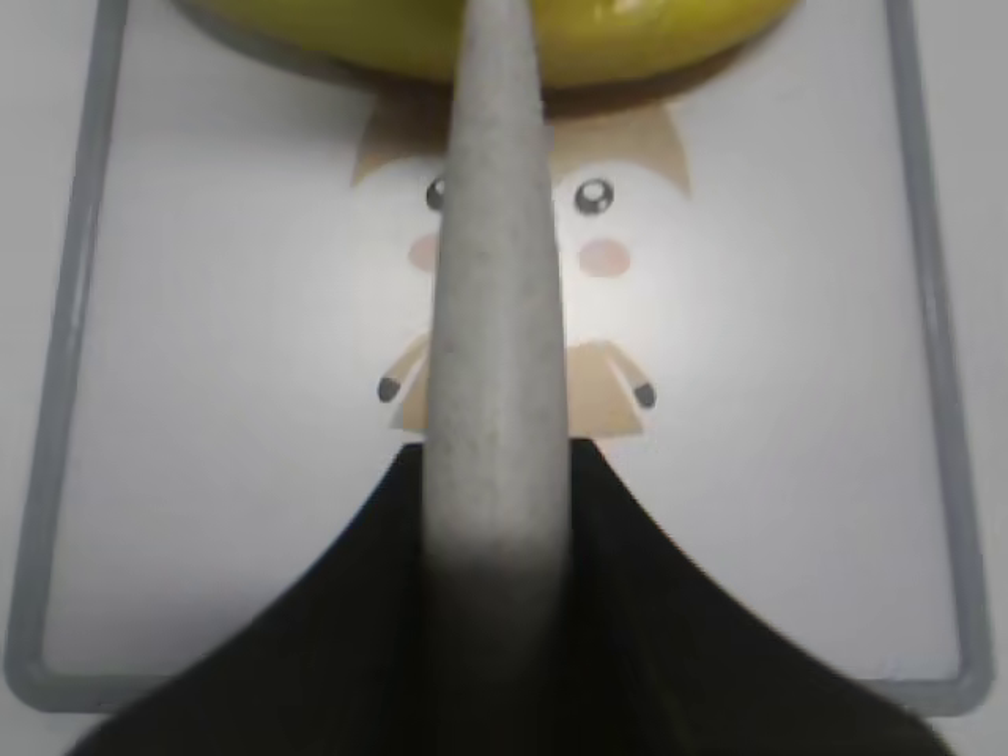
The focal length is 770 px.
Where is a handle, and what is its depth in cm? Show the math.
Location: (501, 315)
Opposite edges: (429, 377), (564, 377)
Apparent size = 564 - 429 = 135 px
True size ~ 1.7 cm
Depth = focal length * true size / apparent size = 770 * 1.7 / 135 = 9.7 cm
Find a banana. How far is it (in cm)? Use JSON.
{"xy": [380, 32], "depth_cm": 18.7}
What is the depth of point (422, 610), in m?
0.092
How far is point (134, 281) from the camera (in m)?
0.199
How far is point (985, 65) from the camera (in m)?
0.214
